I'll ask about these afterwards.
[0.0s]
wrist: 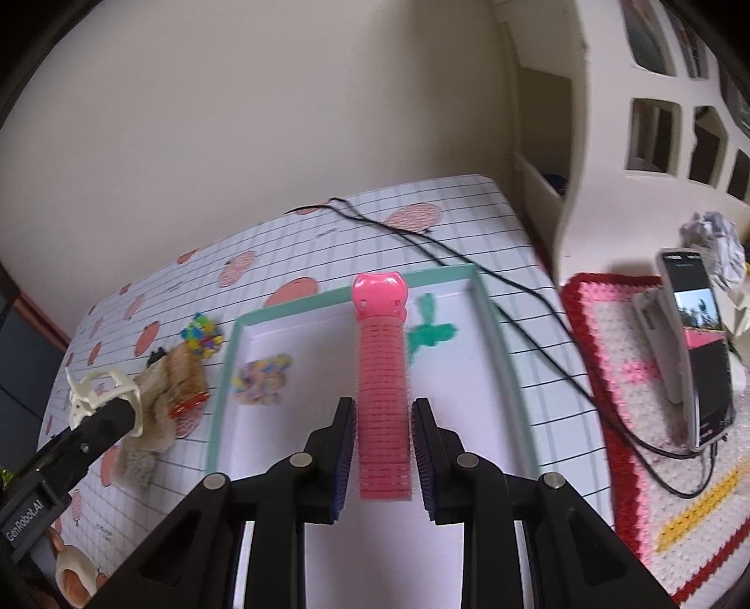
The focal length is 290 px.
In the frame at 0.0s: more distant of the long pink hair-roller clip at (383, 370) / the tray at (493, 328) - The tray.
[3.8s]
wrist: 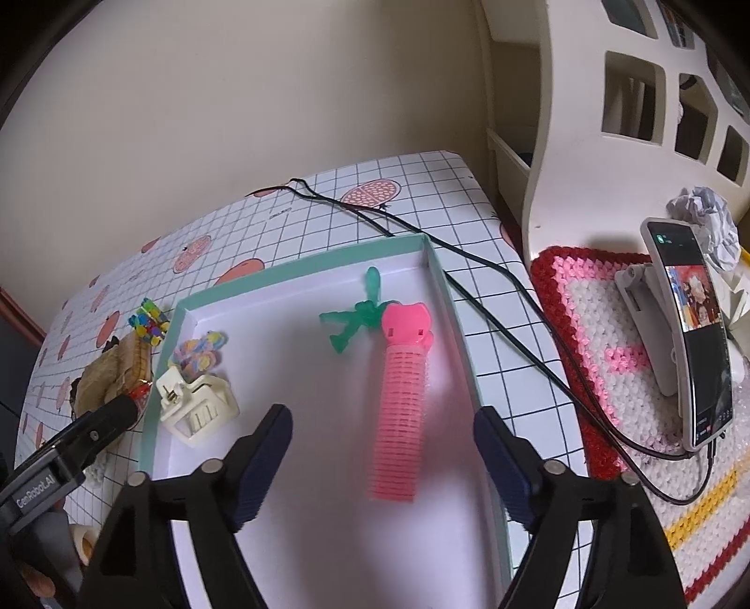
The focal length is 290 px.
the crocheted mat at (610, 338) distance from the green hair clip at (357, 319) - 7 in.
